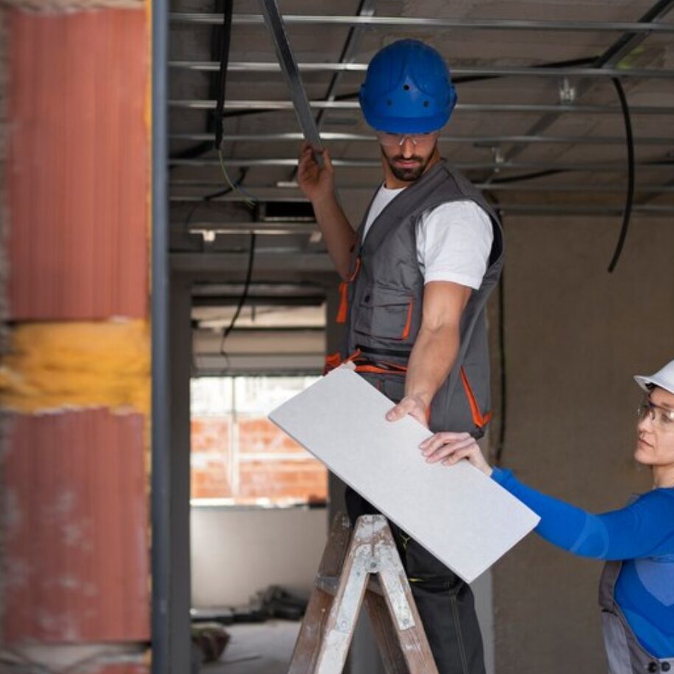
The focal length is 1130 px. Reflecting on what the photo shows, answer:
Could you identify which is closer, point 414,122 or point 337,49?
point 414,122

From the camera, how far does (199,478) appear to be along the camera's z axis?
16.5 m

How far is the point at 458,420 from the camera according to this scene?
2492 mm

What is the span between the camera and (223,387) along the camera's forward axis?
52.8 ft

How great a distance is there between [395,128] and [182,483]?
12.4 feet

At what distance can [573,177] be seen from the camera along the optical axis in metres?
5.30

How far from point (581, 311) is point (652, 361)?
0.42 metres

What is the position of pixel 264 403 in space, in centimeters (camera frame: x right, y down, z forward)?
(-103, 95, 1615)

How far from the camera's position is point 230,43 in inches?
128

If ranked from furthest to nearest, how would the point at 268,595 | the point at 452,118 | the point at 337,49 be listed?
1. the point at 268,595
2. the point at 452,118
3. the point at 337,49

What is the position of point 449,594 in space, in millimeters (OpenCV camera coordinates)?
(241, 551, 2433)

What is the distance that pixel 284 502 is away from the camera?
581 inches

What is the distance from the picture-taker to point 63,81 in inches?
40.0

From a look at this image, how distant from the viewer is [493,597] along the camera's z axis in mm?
5280

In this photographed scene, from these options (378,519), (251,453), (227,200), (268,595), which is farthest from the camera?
(251,453)

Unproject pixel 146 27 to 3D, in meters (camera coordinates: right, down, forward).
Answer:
(-0.17, -0.28, 1.03)

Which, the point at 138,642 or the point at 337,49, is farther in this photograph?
the point at 337,49

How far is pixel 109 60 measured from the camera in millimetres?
1021

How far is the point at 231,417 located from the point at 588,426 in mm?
11289

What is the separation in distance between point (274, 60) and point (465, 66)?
0.68m

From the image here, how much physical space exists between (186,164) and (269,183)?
95 centimetres

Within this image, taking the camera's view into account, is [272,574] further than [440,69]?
Yes

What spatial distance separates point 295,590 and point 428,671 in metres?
10.4
